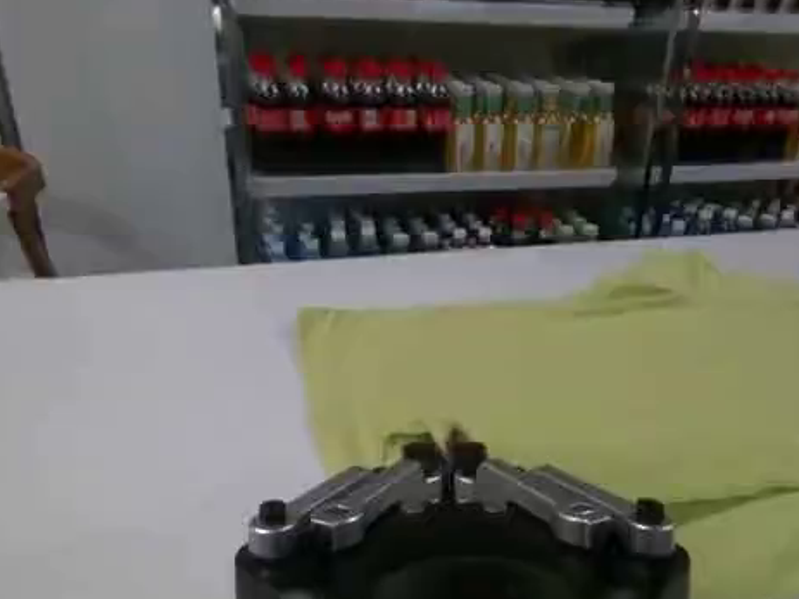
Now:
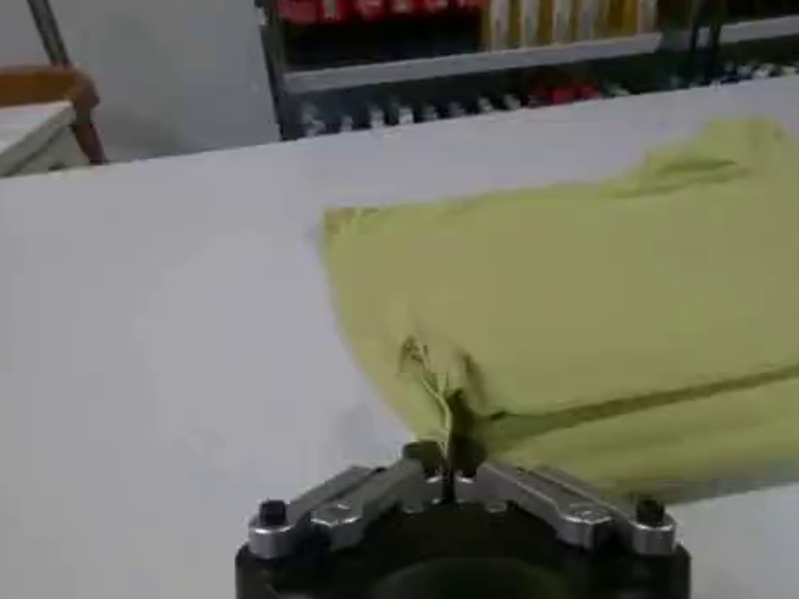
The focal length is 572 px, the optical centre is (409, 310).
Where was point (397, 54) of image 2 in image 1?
[363, 168]
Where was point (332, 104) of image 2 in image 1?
[293, 210]
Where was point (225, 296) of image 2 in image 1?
[144, 485]
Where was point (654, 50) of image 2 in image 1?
[610, 184]
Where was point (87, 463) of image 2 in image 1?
out of view
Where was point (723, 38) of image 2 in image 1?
[673, 178]
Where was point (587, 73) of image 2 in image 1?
[546, 199]
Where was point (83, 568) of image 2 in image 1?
out of view
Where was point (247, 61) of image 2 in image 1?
[210, 159]
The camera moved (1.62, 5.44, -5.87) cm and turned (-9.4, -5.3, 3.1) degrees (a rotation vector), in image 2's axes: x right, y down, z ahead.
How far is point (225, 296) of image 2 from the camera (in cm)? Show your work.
Same point in image 1: (144, 485)
Lens distortion: small
Without the rotation = (144, 485) rotated by (9.4, 5.3, -3.1) degrees = (221, 394)
Disparity in y = 394 - 296 = 98 px
Pixels from centre = 394 - 310 = 84 px
Depth = (focal length * move down - pixels from centre * move ahead) / disparity = (572 * 5.44 - 84 * (-5.87)) / 98 = (3111.68 - (-493.08)) / 98 = 3604.76 / 98 = 36.8 cm
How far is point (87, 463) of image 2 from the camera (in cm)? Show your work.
Same point in image 1: out of view, so can't triangulate
Estimated depth ≈ 24.9 cm
